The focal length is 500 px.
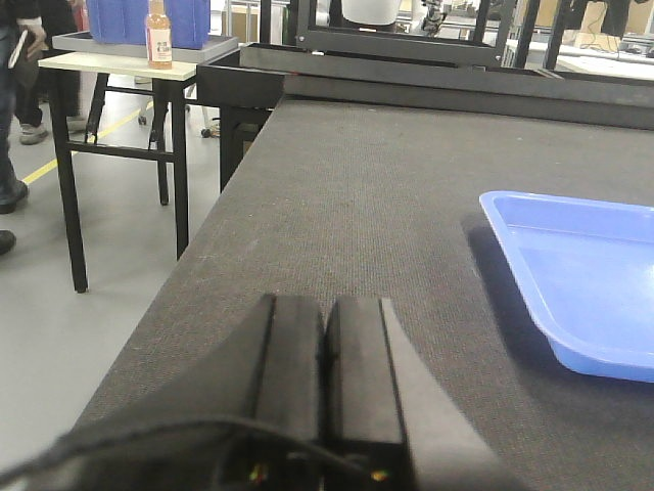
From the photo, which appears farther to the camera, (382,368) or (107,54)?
(107,54)

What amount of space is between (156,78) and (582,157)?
95.8cm

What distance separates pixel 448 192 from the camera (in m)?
0.606

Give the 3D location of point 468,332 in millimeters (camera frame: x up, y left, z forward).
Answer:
(-76, -106, 350)

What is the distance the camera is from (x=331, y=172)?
0.641 meters

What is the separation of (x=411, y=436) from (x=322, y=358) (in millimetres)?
24

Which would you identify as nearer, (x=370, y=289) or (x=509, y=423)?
(x=509, y=423)

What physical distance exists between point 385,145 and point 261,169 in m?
0.225

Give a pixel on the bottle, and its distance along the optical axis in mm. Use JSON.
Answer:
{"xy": [158, 33], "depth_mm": 1258}

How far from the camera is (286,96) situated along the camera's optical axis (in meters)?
1.014

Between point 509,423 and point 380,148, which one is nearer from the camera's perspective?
point 509,423

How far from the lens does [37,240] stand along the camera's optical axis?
1.891 m

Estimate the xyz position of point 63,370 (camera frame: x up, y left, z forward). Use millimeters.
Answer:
(-380, 645, 1306)

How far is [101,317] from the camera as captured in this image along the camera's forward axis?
59.45 inches

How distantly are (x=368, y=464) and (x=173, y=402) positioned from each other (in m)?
0.029

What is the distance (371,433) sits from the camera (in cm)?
7.3

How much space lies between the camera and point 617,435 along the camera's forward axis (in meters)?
0.282

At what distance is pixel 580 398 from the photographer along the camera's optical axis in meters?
0.307
